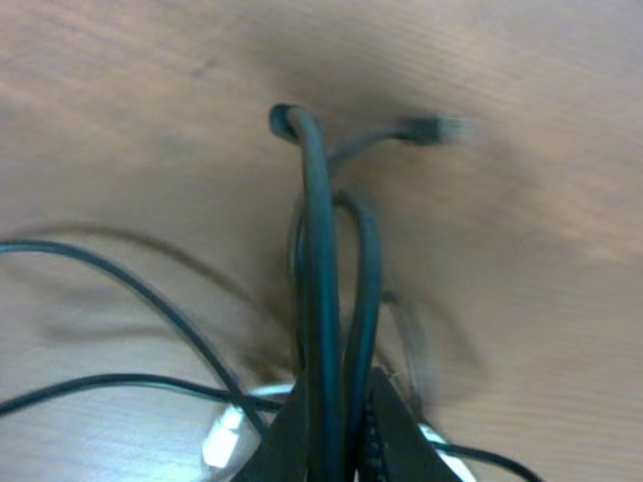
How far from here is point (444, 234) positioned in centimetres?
22.9

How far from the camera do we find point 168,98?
21.6 centimetres

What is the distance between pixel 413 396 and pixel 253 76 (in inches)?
7.10

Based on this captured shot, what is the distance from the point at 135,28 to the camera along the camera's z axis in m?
0.221

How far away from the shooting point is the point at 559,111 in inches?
10.30

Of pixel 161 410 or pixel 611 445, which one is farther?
pixel 611 445

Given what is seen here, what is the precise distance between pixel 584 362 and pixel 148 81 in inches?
10.66

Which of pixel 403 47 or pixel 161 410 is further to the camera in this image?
pixel 403 47

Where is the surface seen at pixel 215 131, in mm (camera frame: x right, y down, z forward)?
(-52, -54, 217)

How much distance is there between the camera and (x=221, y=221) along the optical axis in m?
0.208

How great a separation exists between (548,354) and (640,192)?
0.126 metres

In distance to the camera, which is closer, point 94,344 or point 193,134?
point 94,344

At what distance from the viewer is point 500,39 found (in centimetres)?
26.4

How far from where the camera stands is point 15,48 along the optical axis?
0.681 ft

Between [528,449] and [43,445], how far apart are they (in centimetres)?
21.9

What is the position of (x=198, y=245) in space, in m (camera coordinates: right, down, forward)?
(-0.056, 0.002, 0.204)

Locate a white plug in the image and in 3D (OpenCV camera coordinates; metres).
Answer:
[223,435], at (-0.042, 0.084, 0.189)

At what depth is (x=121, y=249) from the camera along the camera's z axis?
0.198m

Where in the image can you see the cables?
[318,268]
